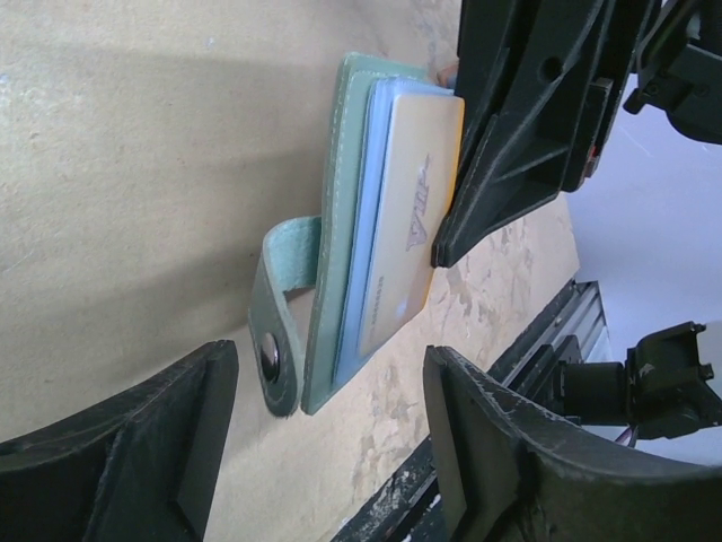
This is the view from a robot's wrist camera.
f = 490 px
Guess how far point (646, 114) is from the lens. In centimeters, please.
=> Approximately 65.6 cm.
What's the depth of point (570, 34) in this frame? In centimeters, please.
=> Approximately 17.7 cm.
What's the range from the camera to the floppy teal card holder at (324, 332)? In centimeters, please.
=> Approximately 14.0 cm.
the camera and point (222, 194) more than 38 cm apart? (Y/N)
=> N.
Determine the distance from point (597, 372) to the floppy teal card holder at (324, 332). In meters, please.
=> Approximately 0.430 m.
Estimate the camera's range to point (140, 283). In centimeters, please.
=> Approximately 17.4 cm.
